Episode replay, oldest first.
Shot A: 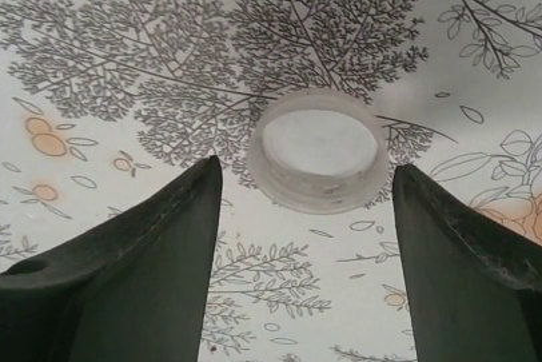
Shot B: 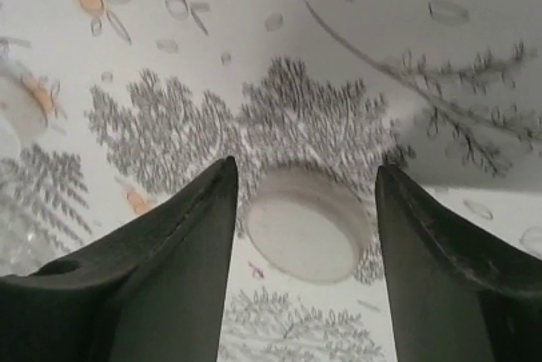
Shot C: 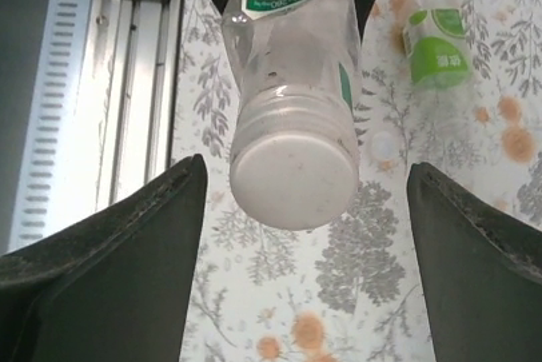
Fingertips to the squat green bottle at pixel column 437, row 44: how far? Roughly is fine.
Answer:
The squat green bottle at pixel column 437, row 44 lies roughly 43 centimetres from the fingertips.
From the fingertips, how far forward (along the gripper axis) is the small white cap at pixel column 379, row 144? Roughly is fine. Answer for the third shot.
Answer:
Ignoring sideways offset, the small white cap at pixel column 379, row 144 is ahead of the fingertips along the tool axis by 25 centimetres.
